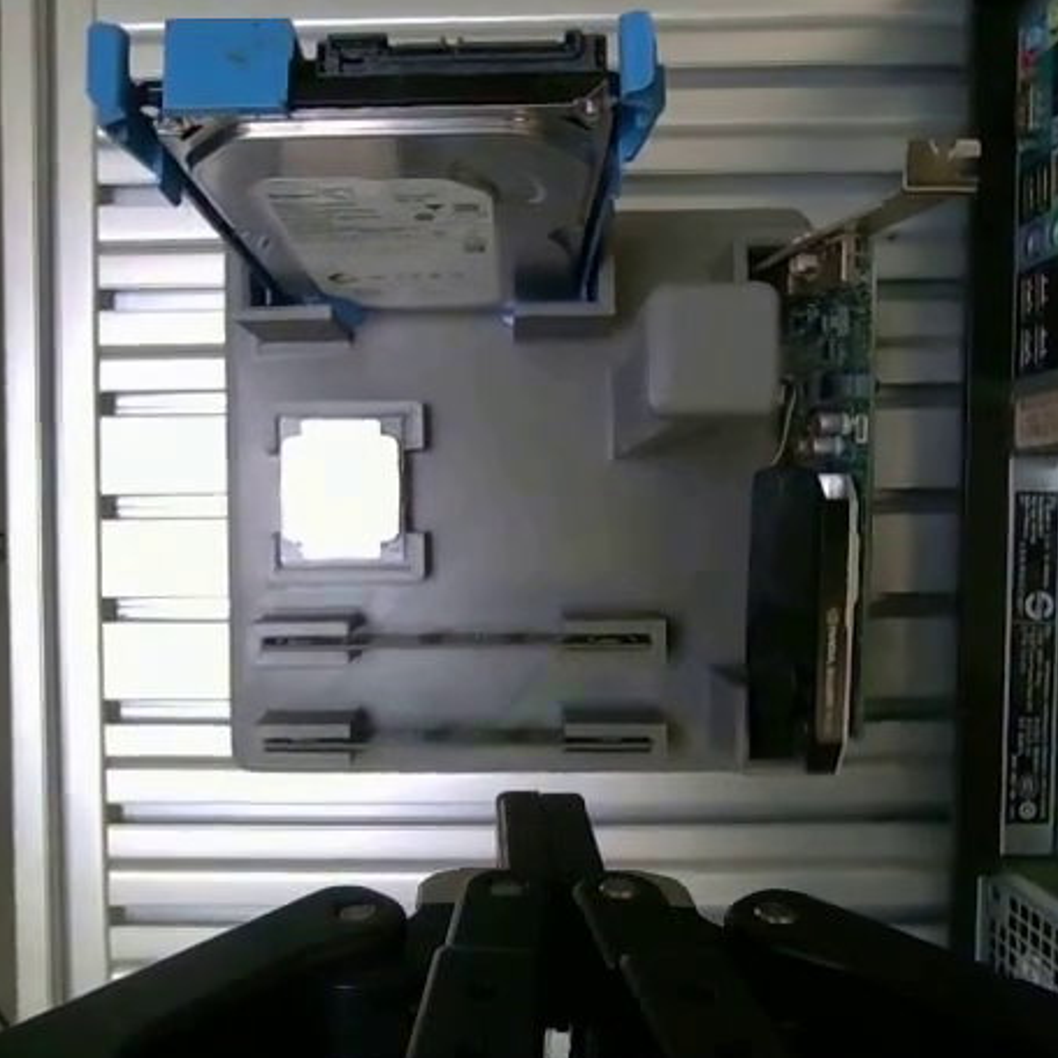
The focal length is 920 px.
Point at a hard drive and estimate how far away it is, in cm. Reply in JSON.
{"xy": [377, 175], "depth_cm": 21.5}
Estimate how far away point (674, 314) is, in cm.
19.9
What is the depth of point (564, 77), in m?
0.189
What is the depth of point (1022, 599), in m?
0.322
